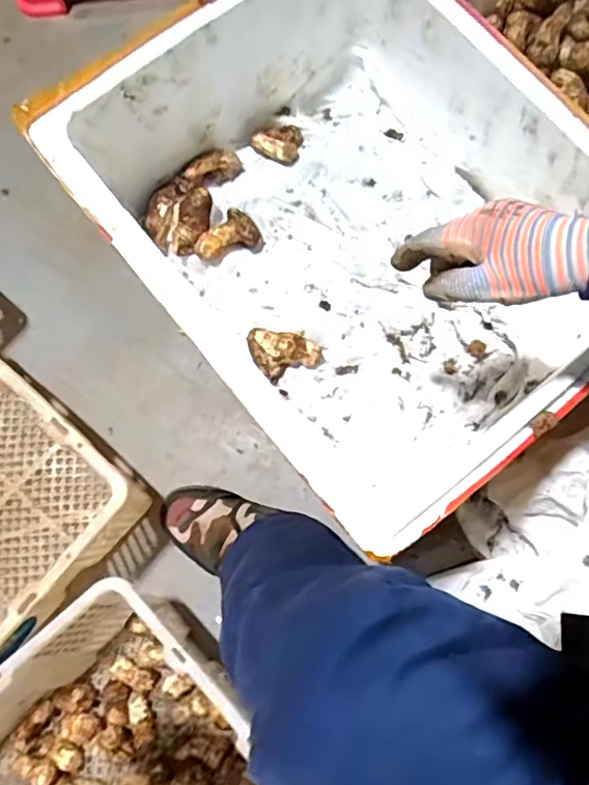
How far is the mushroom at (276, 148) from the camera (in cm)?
79.2
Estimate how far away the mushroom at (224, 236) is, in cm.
76.9
